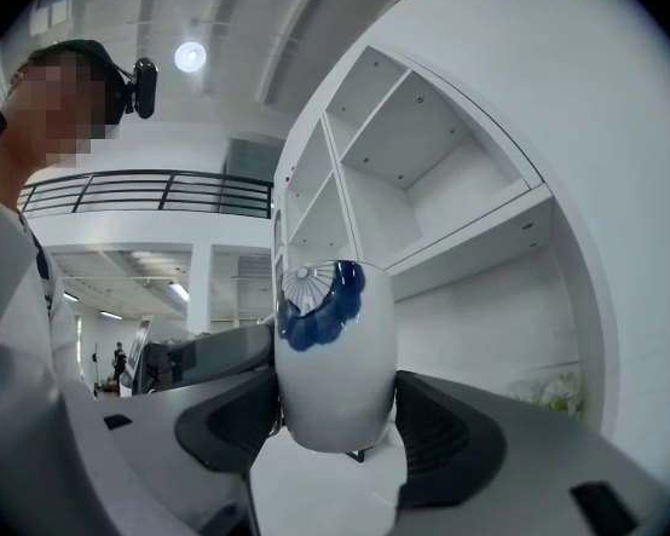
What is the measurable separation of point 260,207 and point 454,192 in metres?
2.87

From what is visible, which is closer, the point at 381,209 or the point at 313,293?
the point at 313,293

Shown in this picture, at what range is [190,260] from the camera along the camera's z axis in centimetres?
256.8

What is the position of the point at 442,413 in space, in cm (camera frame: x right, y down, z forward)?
(3.7, 5.0, 4.7)

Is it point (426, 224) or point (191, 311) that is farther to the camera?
point (191, 311)

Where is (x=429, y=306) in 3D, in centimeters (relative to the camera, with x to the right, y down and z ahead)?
(25.8, 10.3, 45.2)

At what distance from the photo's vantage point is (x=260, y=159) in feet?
10.79

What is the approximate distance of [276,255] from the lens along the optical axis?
0.89 m

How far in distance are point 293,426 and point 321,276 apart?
3.20 inches

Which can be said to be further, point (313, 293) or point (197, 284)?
point (197, 284)

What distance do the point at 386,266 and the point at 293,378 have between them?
234 millimetres

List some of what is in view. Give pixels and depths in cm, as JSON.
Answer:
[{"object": "blue-patterned vase", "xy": [335, 364], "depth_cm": 7.1}]

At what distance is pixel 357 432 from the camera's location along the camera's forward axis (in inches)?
2.71

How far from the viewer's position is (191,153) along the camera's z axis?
2467 mm

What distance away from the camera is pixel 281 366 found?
0.08 meters

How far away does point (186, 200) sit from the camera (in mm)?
2171

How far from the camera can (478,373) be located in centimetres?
31.1

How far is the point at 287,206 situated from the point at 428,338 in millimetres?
788
